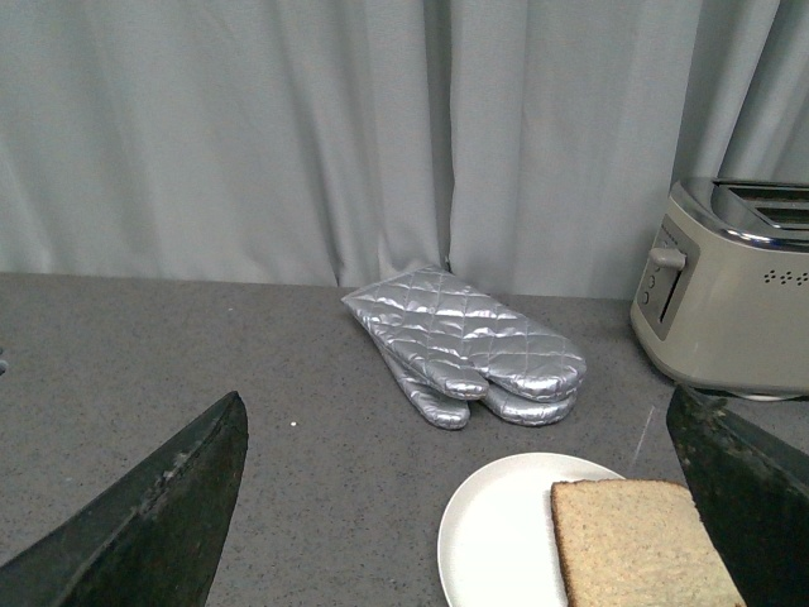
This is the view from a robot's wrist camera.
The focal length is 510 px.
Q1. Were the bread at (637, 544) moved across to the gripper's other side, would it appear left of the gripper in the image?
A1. Yes.

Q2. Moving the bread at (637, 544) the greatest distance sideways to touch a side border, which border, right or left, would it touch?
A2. Left.

